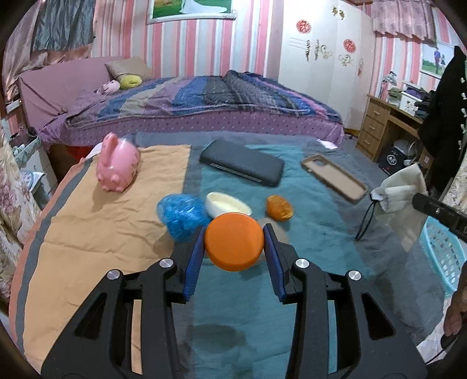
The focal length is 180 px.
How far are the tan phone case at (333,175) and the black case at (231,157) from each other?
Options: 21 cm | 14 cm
21 cm
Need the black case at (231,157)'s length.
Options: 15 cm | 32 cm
15 cm
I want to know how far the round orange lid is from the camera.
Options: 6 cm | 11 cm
11 cm
